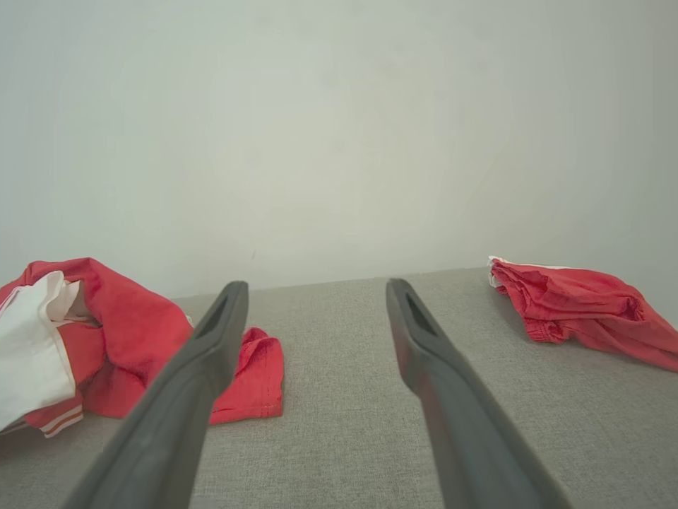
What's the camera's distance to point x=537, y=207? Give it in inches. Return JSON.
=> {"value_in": 25.3}
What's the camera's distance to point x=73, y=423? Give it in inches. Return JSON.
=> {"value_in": 10.4}
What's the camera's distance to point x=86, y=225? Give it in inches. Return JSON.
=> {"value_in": 24.6}
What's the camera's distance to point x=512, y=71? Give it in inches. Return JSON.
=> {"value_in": 22.6}
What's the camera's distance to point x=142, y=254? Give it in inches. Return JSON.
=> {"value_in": 25.4}
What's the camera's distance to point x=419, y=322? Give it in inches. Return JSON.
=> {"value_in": 3.8}
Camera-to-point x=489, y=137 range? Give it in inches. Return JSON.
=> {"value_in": 23.8}
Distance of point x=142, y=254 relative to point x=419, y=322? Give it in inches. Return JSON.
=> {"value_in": 26.7}
